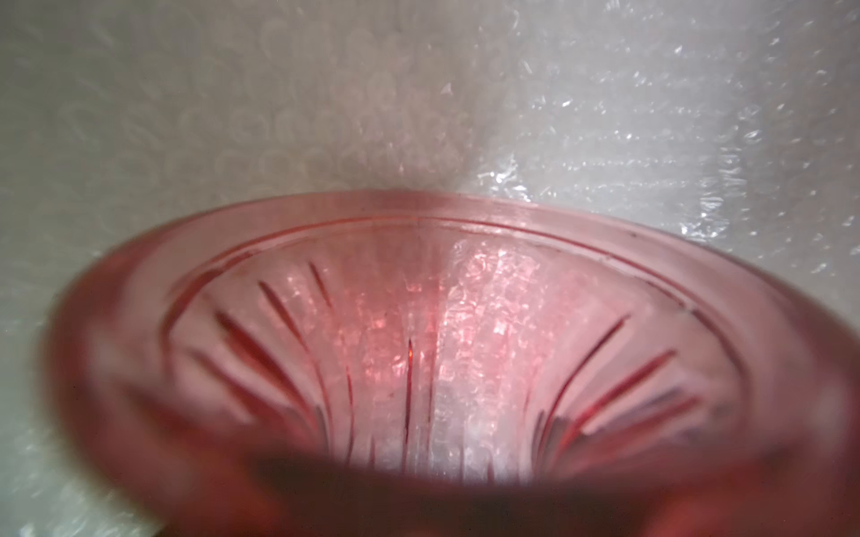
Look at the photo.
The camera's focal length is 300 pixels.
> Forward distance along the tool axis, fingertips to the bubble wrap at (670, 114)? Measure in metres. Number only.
0.07
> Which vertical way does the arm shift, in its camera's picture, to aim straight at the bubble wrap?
up
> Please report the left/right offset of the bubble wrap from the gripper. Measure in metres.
0.10 right
